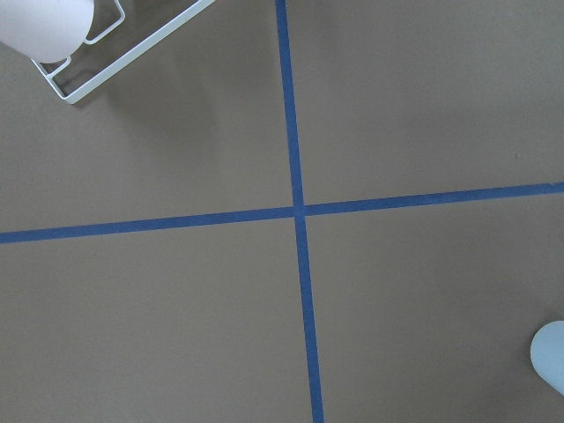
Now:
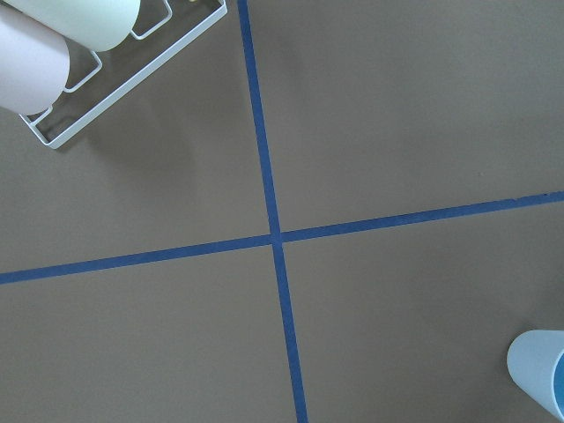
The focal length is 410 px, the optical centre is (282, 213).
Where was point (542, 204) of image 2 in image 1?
out of view
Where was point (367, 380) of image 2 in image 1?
[385, 361]
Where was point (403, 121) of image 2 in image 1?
[440, 95]
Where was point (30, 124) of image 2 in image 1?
[46, 76]
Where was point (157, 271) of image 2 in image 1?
[173, 238]
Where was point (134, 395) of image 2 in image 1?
[145, 362]
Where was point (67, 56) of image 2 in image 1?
[92, 3]
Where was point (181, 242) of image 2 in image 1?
[200, 210]
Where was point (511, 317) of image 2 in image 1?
[538, 306]
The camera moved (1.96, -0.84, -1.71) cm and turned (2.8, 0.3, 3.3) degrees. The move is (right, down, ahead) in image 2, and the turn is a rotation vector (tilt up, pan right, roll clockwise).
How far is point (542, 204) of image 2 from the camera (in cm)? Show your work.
Match in image 1: out of view, so can't triangulate
Estimated depth: about 39.6 cm
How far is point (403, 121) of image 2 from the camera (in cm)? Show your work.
Match in image 1: (440, 95)
Lens distortion: small
Corrected for the turn = (440, 95) rotated by (-2.8, -0.3, -3.3) degrees = (429, 108)
Parallax in x = 429 - 403 = 26 px
Pixels from centre = 429 - 282 = 147 px
Depth = (focal length * move right - pixels from centre * move ahead) / parallax = (410 * 1.96 - 147 * (-1.71)) / 26 = (803.6 - (-251.37)) / 26 = 1054.97 / 26 = 40.6 cm
